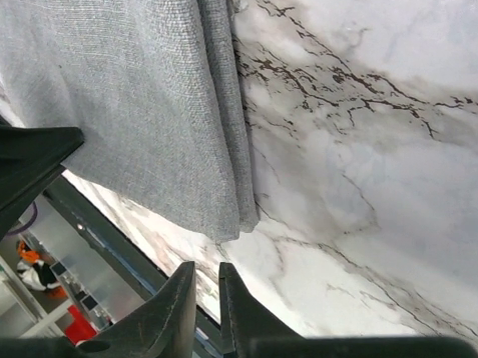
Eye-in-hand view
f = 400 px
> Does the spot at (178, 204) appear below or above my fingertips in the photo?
above
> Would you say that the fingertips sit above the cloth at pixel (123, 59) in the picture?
no
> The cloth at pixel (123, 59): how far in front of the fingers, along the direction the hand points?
0.081 meters
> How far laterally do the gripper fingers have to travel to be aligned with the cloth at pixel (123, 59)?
0.036 meters left
